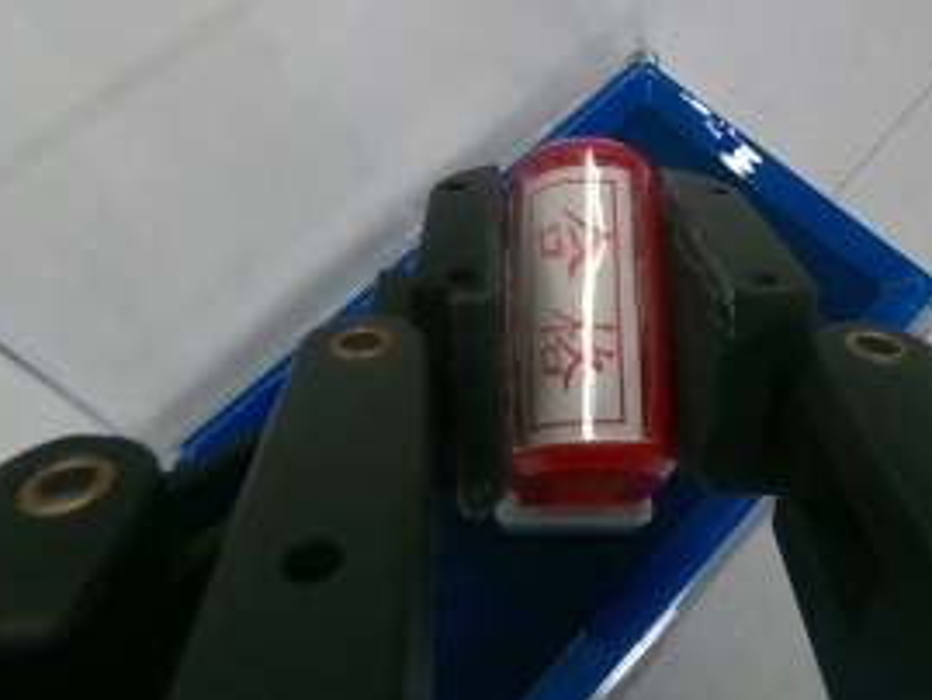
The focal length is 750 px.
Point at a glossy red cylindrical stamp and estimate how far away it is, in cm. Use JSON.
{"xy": [583, 320], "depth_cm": 9.9}
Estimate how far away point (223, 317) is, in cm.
16.7
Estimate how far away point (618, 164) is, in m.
0.11
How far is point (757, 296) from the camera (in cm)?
8.0
